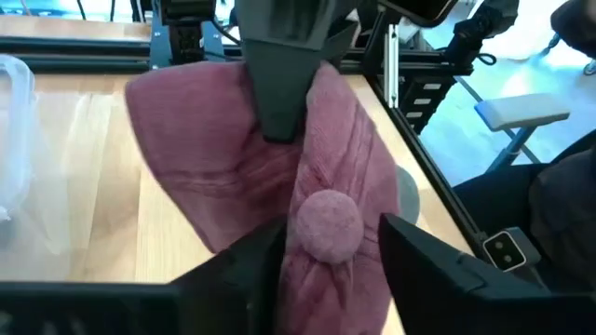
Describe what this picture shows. Dark robotic grippers hold a piece of dusky pink cloth above a light wooden table, with a clear plastic container to the left and a person partly visible on the right.
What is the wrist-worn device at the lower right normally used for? Telling the time
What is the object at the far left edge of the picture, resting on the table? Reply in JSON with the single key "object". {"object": "clear plastic container"}
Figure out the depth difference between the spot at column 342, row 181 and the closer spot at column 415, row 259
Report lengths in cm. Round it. 3 centimetres
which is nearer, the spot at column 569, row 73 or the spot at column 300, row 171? the spot at column 300, row 171
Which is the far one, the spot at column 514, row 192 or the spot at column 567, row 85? the spot at column 567, row 85
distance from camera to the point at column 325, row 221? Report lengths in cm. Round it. 9 centimetres
